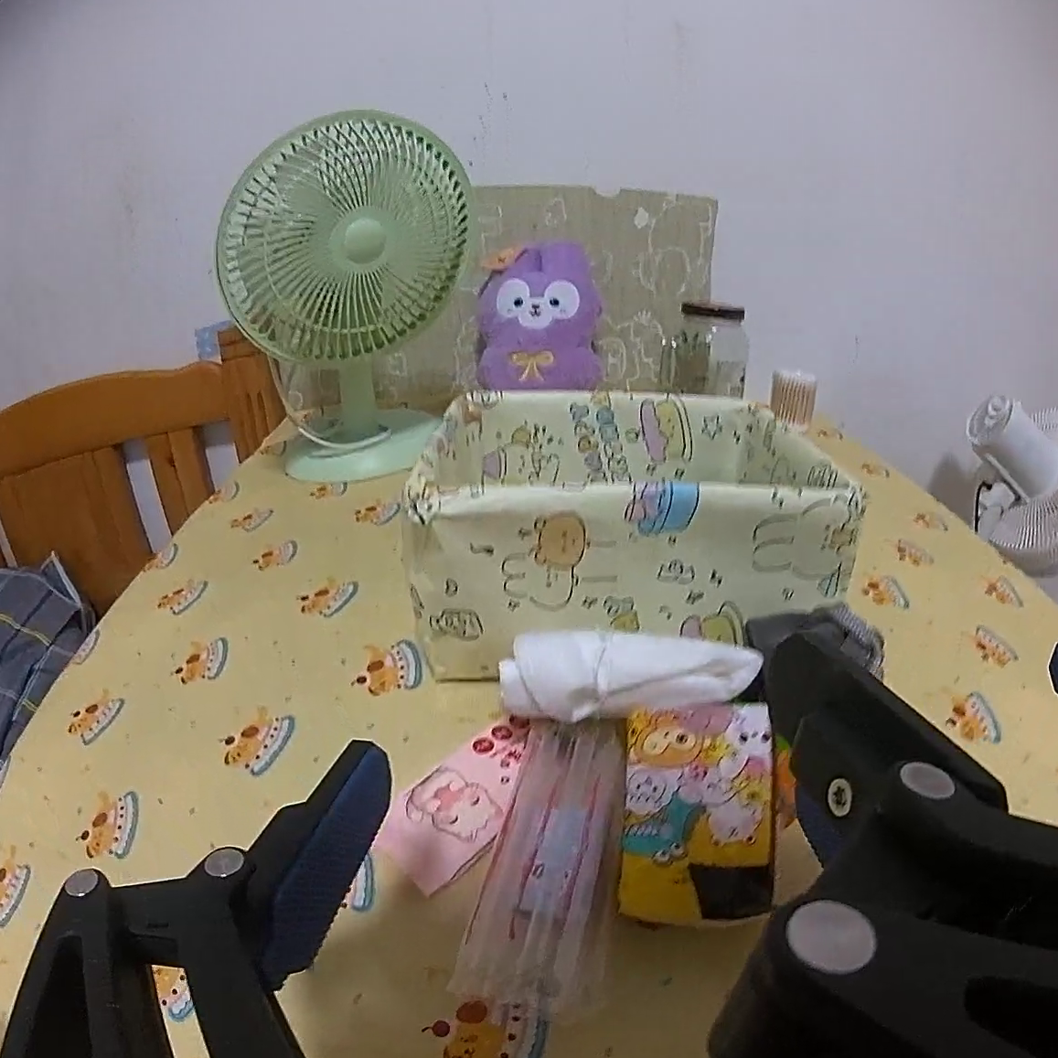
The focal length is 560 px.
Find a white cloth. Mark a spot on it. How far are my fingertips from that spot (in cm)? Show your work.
Where the fingertips would meet: pixel (588, 739), depth ≈ 13.1 cm
White cloth: pixel (561, 674), depth ≈ 18.4 cm
Forward = object depth − fingertip depth = 18.4 − 13.1 = 5.3 cm
Right of the fingertips ≈ -0.9 cm
Down from the fingertips ≈ -0.8 cm
Straight-line distance = √(forward² + right² + down²) = √(5.3² + (-0.9)² + (-0.8)²) = 5.4 cm
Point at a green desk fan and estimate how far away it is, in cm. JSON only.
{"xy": [347, 229], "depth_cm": 31.6}
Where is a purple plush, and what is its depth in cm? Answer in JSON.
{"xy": [539, 306], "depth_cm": 55.1}
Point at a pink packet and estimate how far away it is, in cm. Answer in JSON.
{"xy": [438, 827], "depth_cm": 18.5}
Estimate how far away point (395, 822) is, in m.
0.185
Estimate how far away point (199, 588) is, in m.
0.319
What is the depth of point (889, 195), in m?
0.559
